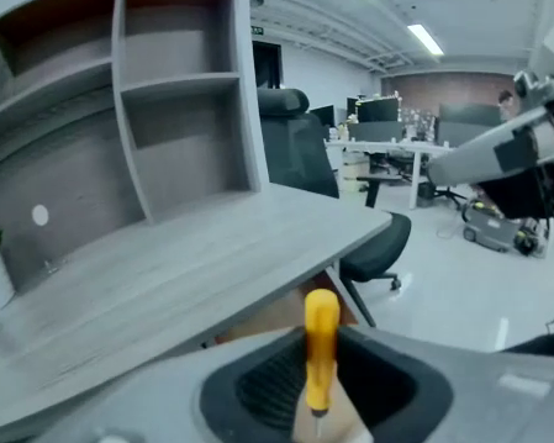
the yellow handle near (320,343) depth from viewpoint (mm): 94
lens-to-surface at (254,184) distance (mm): 474
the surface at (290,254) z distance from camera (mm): 203
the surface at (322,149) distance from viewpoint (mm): 977
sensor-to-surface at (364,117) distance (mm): 2039
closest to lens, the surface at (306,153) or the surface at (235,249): surface at (235,249)
